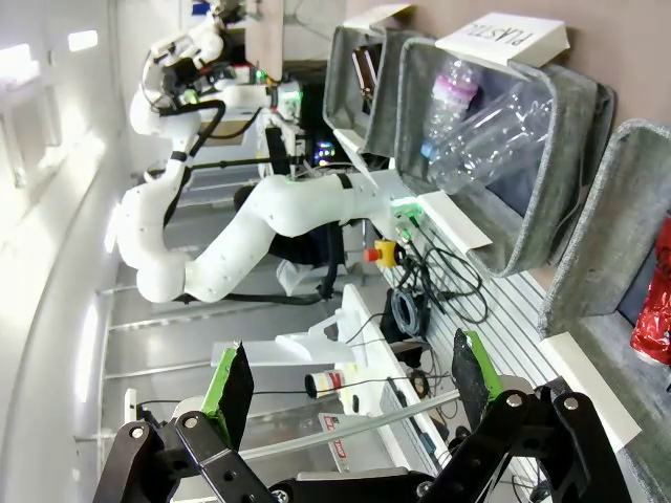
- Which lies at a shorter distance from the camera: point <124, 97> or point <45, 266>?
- Pretty sure it's point <45, 266>.
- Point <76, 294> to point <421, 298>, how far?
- I get 2.87 m.
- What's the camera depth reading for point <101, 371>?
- Point <101, 371> sits about 2.59 m away.
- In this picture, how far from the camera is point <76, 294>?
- The depth is 2.62 m.
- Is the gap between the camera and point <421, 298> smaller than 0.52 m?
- no
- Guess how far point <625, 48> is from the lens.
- About 0.25 m.
